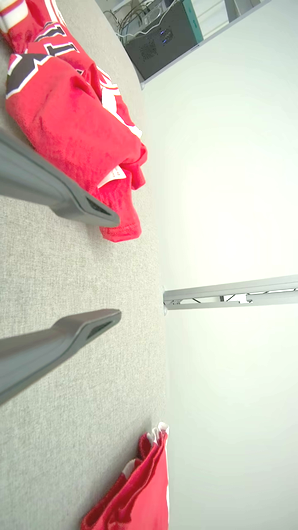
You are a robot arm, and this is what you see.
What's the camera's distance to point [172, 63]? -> The depth is 0.836 metres.
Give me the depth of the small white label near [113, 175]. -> I'd say 0.201 metres.
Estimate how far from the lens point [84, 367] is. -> Roughly 0.204 metres from the viewpoint.
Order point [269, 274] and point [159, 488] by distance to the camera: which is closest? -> Looks like point [159, 488].
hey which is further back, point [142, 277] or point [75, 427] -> My answer is point [142, 277].
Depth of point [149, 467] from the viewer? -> Around 0.210 metres.
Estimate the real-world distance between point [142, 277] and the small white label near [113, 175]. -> Approximately 0.182 metres.
